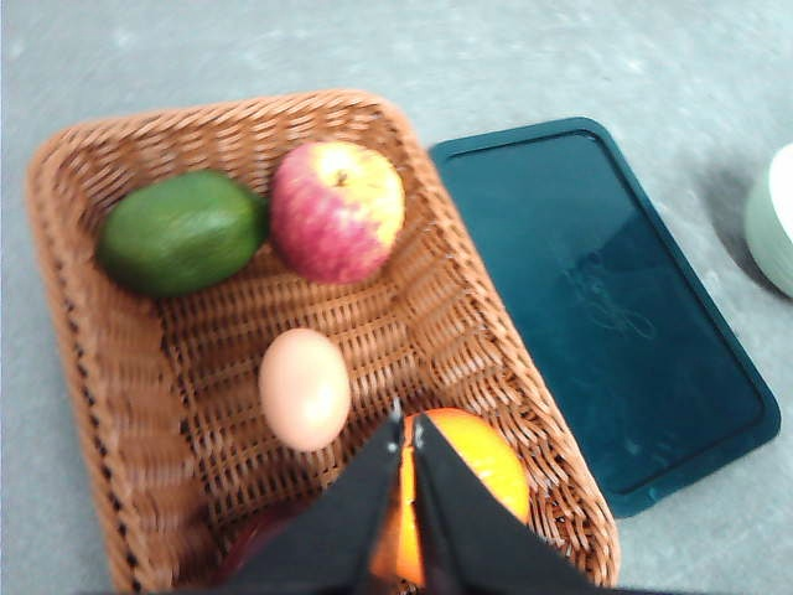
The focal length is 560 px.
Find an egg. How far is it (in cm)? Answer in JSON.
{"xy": [304, 381], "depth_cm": 26.5}
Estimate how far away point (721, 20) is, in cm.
59.0
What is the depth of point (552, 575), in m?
0.071
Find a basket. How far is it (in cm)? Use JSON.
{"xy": [186, 461], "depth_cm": 27.0}
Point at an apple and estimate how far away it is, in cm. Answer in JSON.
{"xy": [337, 197], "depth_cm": 27.6}
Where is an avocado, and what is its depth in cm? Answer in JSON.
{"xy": [180, 234], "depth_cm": 27.0}
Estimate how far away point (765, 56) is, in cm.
57.9
